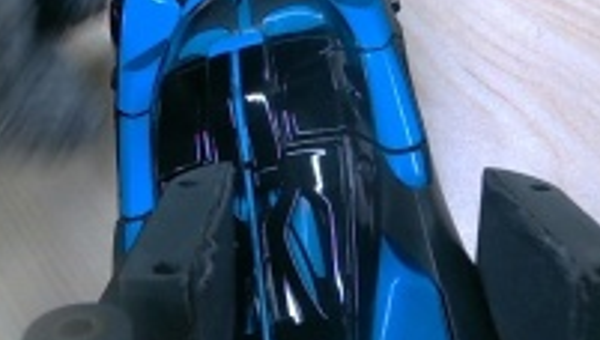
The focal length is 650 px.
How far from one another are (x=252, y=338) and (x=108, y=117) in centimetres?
10.4

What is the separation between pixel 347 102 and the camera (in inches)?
4.08

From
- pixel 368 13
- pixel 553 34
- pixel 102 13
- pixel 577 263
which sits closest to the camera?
pixel 577 263

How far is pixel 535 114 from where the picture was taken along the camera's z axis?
143mm

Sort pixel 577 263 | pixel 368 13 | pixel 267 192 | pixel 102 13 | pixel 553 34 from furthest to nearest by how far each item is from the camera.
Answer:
pixel 102 13, pixel 553 34, pixel 368 13, pixel 267 192, pixel 577 263

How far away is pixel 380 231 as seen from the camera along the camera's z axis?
0.091 m

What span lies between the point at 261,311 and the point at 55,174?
10.1 centimetres

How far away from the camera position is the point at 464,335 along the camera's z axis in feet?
0.270

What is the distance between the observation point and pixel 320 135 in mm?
98

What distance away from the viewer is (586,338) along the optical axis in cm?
6.6

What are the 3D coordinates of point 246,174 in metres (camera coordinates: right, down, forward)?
(-0.008, 0.001, 0.097)

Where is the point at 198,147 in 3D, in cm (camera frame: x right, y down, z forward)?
(-1.7, -0.4, 10.7)

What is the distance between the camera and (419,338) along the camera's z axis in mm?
82

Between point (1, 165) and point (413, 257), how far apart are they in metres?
0.129

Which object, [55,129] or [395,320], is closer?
[395,320]

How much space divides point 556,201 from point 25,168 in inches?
5.42

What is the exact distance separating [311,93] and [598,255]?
0.051 meters

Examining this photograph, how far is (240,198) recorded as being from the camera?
0.095 m

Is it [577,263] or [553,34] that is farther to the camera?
[553,34]

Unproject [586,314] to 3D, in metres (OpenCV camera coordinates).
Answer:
(0.029, 0.015, 0.066)

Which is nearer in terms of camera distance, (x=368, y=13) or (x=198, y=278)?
(x=198, y=278)

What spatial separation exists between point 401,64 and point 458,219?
33 millimetres

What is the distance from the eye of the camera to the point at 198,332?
0.071 m
